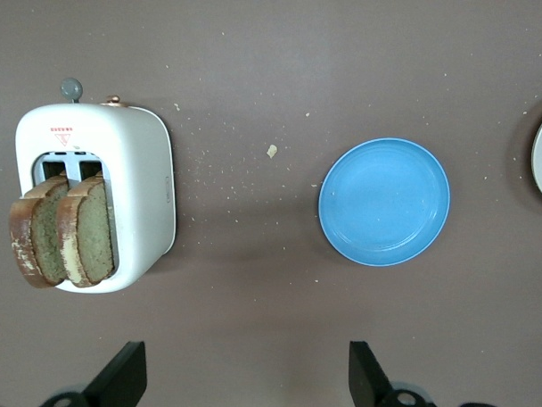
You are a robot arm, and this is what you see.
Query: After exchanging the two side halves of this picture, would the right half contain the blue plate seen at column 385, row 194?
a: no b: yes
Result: a
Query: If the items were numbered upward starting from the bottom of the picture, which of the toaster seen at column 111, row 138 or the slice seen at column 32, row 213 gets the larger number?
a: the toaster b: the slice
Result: a
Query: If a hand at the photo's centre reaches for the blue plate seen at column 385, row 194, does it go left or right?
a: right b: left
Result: a
